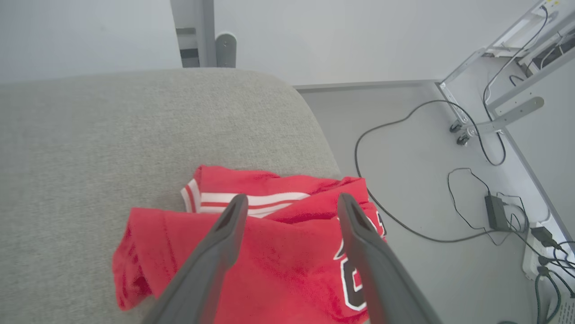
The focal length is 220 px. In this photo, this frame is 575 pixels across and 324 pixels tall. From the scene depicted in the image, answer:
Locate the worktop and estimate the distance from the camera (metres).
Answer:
[112, 134], 0.238 metres

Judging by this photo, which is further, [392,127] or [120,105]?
[392,127]

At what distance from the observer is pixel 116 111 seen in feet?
0.835

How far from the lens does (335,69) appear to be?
0.755 m

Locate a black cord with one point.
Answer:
[356, 153]

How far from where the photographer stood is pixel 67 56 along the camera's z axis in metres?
0.344

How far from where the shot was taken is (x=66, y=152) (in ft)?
0.708

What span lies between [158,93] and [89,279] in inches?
8.42

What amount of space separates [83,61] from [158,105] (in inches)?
8.85

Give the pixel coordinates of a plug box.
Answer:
(494,210)

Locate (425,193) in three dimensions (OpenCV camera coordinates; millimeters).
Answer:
(490, 114, 775)

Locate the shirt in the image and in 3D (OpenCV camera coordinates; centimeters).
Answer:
[278,251], at (-0.6, 7.1, 17.4)

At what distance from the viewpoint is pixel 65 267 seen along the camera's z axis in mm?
171

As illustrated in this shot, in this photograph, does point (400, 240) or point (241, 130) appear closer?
point (241, 130)

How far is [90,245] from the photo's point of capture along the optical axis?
0.600 ft

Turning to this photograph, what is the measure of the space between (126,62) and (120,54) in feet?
0.059

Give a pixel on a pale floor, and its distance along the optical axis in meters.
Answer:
(404, 188), 0.763 meters

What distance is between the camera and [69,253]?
17.6 cm

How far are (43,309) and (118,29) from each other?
0.386 metres

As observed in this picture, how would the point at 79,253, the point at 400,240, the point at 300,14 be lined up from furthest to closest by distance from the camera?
the point at 400,240 > the point at 300,14 > the point at 79,253

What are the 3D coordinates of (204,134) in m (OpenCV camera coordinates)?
(-0.099, -0.033, 0.269)

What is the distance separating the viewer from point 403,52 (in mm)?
781
